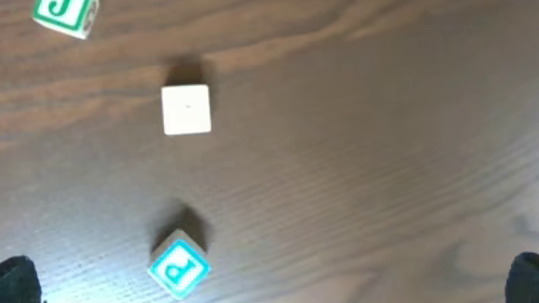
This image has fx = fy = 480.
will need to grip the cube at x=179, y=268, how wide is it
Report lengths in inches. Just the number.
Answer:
1.4
